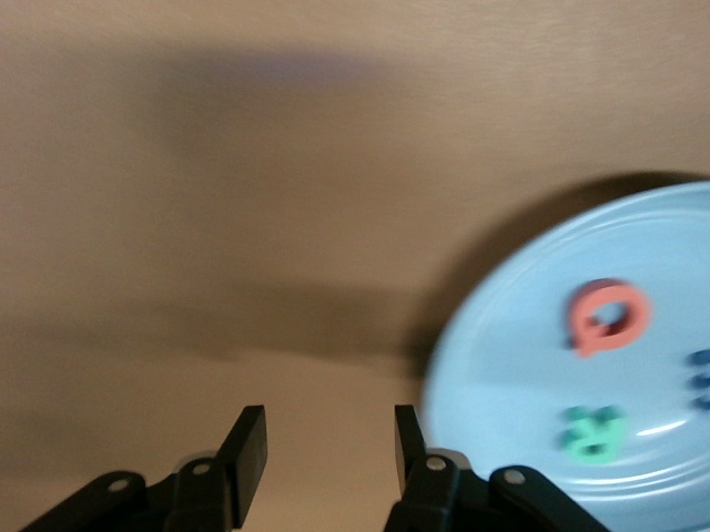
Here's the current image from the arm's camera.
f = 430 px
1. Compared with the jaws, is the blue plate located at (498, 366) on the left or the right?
Right
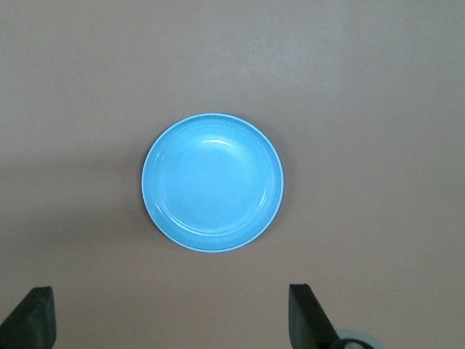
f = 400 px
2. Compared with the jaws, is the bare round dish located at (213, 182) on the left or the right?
Right
